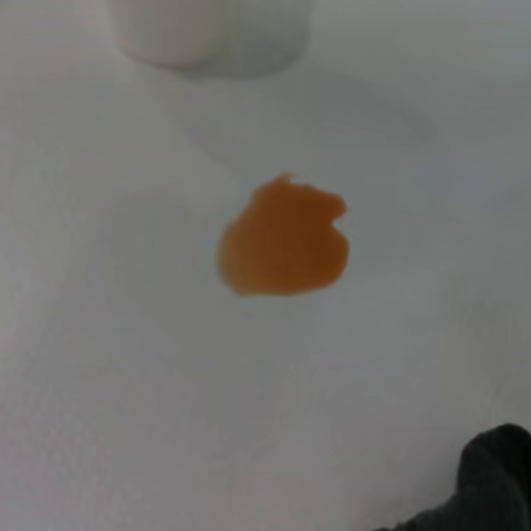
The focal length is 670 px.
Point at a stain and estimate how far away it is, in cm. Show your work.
Pixel: (283, 248)
Edges: (224, 234), (341, 234)
Apparent size = 341 − 224 = 117 px
True size ≈ 4.2 cm
Depth = focal length × true size / apparent size = 670 × 4.2 / 117 = 24.1 cm
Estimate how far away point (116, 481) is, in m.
0.188
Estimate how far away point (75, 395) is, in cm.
19.9
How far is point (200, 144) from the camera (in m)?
0.258
